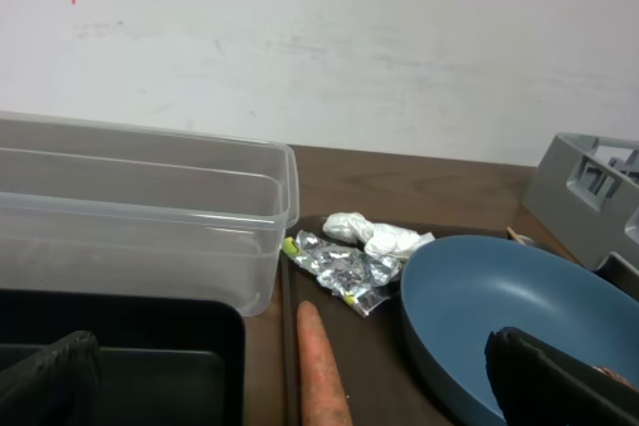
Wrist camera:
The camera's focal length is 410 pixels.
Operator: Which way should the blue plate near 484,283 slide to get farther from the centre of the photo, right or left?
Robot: right
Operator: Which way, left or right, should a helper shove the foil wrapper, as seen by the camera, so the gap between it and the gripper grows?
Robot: right
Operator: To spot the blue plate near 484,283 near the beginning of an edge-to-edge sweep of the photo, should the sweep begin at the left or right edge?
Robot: right
